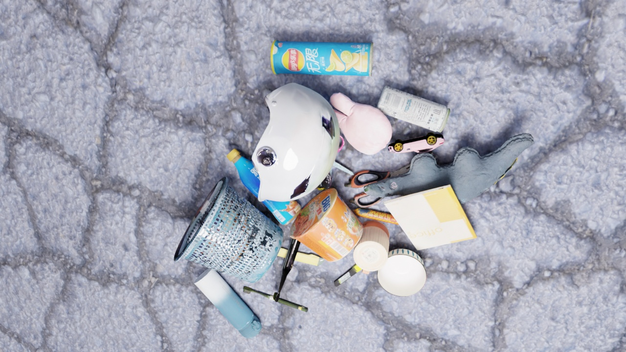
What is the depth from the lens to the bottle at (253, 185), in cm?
107.6
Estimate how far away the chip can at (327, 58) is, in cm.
94.6
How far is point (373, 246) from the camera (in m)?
1.019
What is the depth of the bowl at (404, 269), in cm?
108.4
